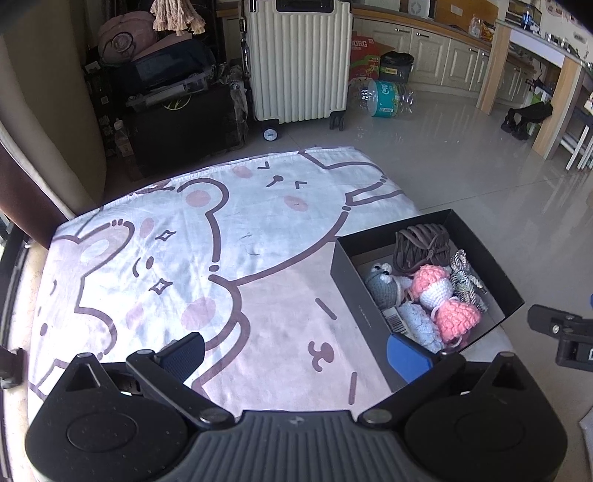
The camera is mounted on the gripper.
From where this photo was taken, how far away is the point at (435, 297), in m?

Somewhere near 0.295 meters.

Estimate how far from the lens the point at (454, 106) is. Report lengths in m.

1.278 meters or so.

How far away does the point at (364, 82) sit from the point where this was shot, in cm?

Approximately 101.1 centimeters.

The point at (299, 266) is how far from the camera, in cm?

It's about 37.1 centimeters away.

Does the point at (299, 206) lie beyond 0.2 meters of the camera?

yes

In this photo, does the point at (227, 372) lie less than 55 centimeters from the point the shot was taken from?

yes

